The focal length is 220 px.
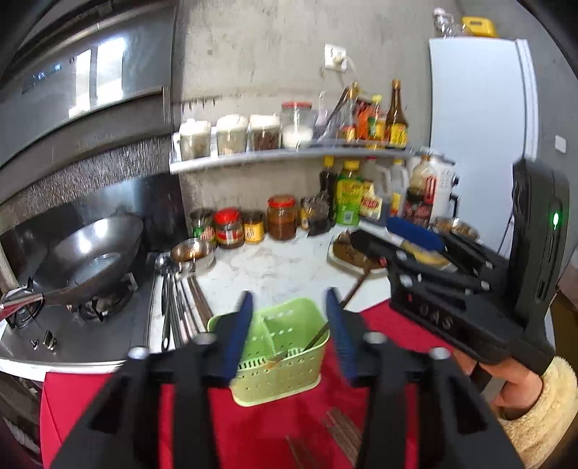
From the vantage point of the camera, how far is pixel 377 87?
0.647 m

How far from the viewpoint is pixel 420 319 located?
0.329 feet

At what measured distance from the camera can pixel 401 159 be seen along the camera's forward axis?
74.6 cm

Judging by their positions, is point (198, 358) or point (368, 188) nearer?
point (198, 358)

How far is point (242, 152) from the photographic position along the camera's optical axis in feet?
1.734

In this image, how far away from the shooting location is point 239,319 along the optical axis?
0.103 m

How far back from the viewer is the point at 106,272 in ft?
1.042

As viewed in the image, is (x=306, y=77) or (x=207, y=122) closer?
(x=207, y=122)

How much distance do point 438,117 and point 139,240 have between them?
1.236 m

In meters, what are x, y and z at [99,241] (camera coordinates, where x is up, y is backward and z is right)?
(0.006, -0.473, -0.546)

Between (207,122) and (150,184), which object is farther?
(150,184)

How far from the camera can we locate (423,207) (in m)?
0.681

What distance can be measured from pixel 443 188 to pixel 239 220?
77.1 cm

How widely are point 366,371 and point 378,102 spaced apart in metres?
0.771

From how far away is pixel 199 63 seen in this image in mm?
432

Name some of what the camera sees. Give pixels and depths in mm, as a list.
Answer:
- red cloth (282, 426): 240 mm
- green slotted holder (282, 375): 246 mm

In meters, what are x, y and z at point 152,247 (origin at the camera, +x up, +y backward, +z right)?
(-0.013, -0.630, -0.441)

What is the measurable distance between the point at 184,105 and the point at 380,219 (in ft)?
2.487
